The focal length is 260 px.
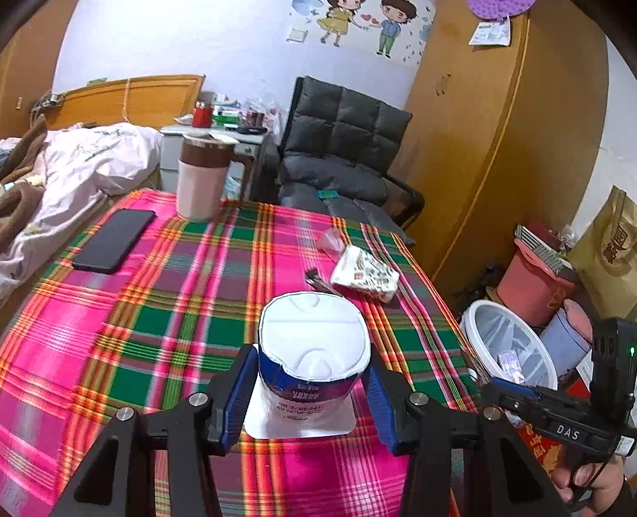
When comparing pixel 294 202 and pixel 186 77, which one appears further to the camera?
pixel 186 77

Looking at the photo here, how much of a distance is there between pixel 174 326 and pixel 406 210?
0.828 meters

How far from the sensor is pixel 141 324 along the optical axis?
196 mm

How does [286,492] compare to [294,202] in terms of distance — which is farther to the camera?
[294,202]

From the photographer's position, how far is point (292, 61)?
40.58 inches

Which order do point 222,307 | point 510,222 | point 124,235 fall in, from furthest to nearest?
point 510,222, point 124,235, point 222,307

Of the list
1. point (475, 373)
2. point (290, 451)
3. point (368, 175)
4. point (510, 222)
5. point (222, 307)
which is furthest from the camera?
point (368, 175)

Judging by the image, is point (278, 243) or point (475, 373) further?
point (278, 243)

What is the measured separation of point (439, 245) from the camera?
0.730m

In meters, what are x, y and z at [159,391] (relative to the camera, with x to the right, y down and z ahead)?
(-0.124, 0.101, 0.153)

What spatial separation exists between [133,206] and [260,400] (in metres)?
0.419

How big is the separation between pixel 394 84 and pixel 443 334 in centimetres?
133.1

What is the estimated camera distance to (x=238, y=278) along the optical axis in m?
0.299

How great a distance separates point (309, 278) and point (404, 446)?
0.256 meters

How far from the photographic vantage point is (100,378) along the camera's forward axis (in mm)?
135

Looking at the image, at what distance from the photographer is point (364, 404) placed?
19.9cm

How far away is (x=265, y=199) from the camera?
73.4cm

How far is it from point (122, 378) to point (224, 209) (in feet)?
1.146

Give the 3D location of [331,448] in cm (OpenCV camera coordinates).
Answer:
(1.1, 14.4, 15.8)

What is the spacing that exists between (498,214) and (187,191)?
0.789m

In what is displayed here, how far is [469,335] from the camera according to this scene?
1.096 feet

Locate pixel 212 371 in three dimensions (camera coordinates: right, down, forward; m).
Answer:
(-0.088, 0.094, 0.187)

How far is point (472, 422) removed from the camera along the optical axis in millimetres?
61
